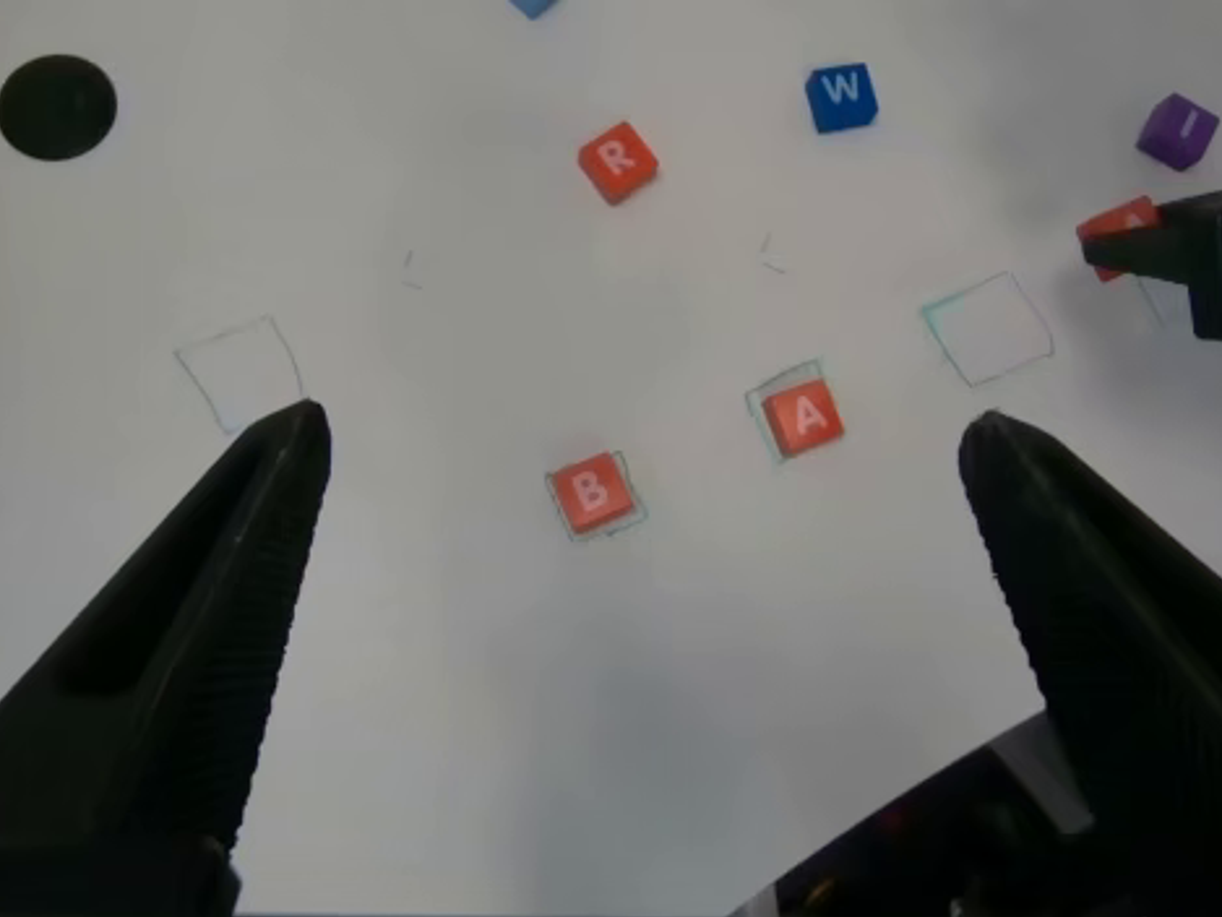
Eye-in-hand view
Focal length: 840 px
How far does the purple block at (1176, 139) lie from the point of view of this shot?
0.453 metres or so.
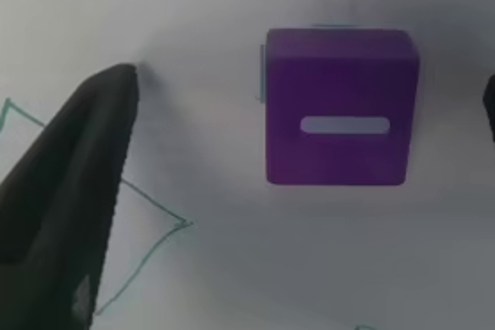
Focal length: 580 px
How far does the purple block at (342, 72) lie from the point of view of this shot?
0.111 metres or so.
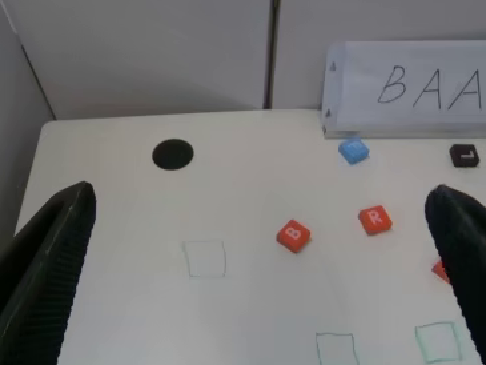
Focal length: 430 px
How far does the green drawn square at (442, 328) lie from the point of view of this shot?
0.468 metres or so.
